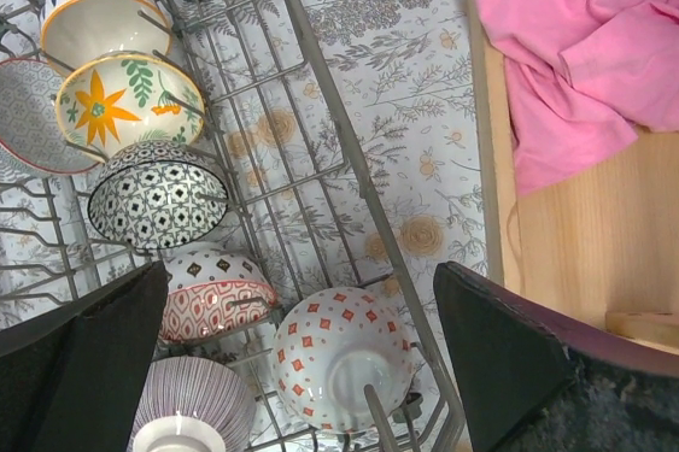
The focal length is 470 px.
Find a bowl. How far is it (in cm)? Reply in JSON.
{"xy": [341, 340], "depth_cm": 34.0}
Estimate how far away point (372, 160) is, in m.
0.47
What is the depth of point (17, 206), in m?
0.52
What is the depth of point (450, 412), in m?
0.29
